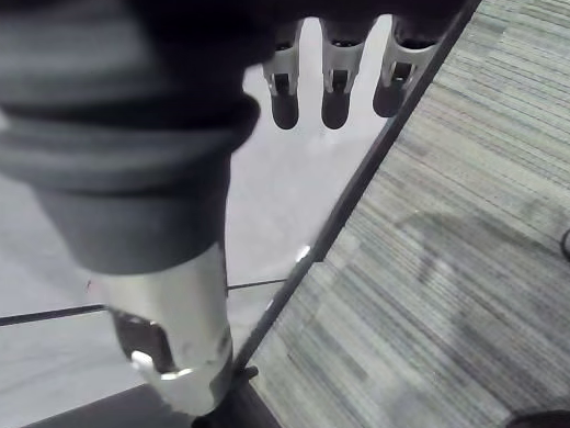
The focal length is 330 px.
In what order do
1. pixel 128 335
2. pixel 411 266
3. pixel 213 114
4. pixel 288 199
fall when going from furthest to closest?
pixel 411 266
pixel 288 199
pixel 128 335
pixel 213 114

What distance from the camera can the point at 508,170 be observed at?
0.55 meters

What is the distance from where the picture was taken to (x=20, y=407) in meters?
0.35

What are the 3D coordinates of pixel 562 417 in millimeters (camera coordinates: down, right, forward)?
(296, 405, 467)

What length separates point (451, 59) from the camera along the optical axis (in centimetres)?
63.0

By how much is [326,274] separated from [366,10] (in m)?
0.68

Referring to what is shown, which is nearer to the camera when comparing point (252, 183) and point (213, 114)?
point (213, 114)

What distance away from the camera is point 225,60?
5.5 centimetres

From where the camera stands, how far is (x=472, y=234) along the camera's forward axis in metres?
0.57

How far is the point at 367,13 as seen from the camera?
6.6 centimetres

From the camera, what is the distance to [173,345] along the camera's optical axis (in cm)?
9.4

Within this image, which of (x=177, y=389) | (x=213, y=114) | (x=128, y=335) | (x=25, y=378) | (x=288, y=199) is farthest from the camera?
(x=288, y=199)

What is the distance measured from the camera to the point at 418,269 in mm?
614

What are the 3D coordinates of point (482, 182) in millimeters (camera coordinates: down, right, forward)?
(-56, 350, 573)

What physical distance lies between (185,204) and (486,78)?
2.285 feet

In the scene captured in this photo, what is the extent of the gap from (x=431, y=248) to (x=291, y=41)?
0.58 m

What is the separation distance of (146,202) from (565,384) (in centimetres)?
64.9

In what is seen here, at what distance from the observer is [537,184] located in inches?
20.69

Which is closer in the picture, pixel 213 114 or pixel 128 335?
pixel 213 114

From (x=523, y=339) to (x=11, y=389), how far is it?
0.67 meters

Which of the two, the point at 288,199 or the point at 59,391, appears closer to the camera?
the point at 59,391

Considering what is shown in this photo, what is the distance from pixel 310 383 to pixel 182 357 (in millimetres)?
681

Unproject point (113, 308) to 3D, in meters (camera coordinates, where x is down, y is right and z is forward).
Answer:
(0.024, -0.043, 0.084)
